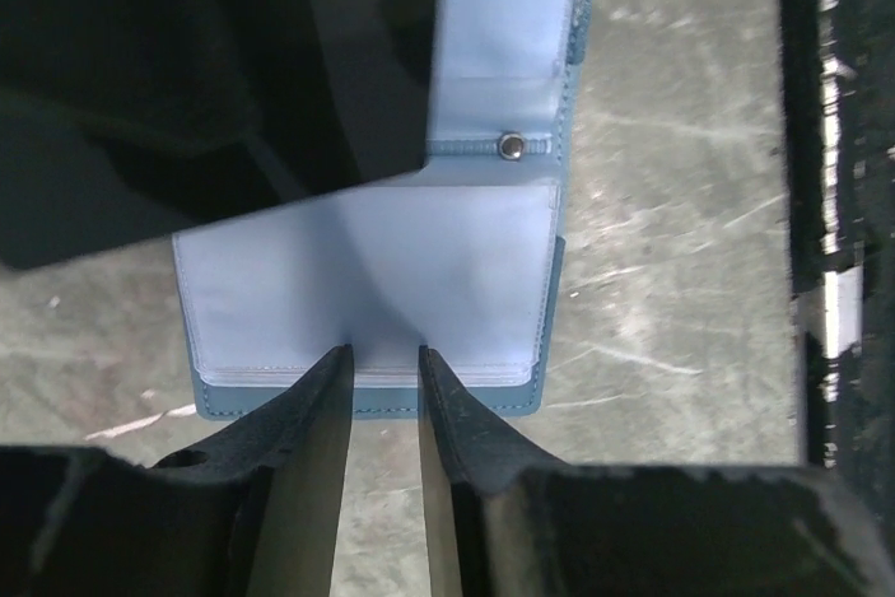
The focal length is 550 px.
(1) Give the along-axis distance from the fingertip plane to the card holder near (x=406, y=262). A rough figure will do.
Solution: 2 cm
